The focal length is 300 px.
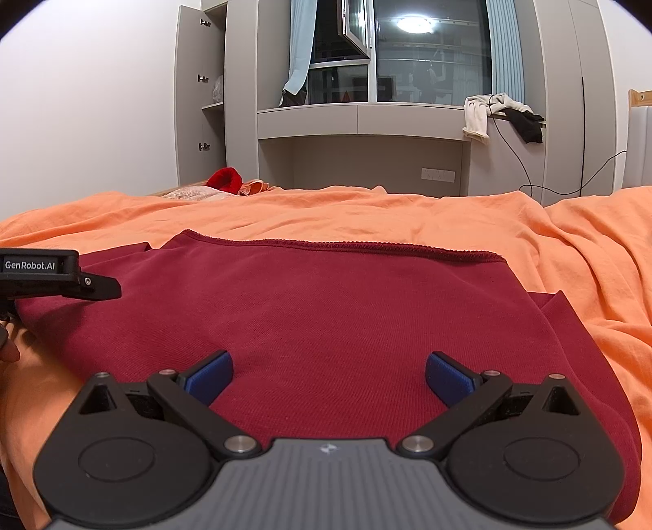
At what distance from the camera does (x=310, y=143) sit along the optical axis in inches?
89.65

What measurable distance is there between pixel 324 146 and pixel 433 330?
2.359 m

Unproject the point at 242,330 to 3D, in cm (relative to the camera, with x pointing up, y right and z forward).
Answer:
(-3.1, -5.8, 19.3)

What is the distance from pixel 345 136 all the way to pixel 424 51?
111.6 cm

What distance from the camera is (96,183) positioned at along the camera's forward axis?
1.344 metres

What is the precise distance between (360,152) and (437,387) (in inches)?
92.11

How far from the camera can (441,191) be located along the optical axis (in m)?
2.119

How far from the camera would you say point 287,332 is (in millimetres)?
191

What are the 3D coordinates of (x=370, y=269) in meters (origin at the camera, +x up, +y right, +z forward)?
(0.014, 0.037, 0.275)

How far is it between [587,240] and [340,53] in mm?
2639

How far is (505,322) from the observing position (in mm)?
184

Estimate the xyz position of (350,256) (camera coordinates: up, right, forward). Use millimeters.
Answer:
(28, 20, 300)

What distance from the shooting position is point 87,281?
0.155 m

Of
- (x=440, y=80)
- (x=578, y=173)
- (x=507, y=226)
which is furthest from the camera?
(x=440, y=80)

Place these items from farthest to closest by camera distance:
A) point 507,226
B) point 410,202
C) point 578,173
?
point 578,173, point 410,202, point 507,226

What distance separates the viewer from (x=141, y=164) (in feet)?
5.301

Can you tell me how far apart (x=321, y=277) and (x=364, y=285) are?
0.126ft

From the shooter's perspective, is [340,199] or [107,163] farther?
[107,163]

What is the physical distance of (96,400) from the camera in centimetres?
6.1

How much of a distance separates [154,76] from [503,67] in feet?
8.072

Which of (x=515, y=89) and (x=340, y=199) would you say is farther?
(x=515, y=89)

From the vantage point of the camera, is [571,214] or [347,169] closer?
[571,214]

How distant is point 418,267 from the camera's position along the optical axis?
0.895ft
